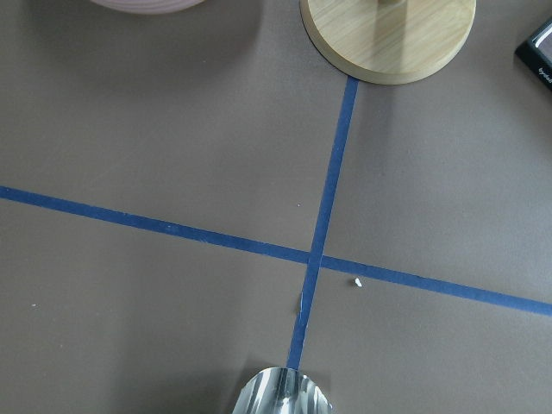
depth reading for point (91, 16) (cm) = 33.9
point (171, 310) observed depth (cm) = 32.1
camera-to-point (316, 105) distance (cm) = 33.7
camera range to point (62, 29) (cm) = 33.8
camera depth of point (275, 113) (cm) = 33.6
point (47, 373) distance to camera (cm) = 31.5
point (336, 28) depth estimate (cm) = 33.1
distance point (91, 16) to point (275, 113) (cm) = 17.8
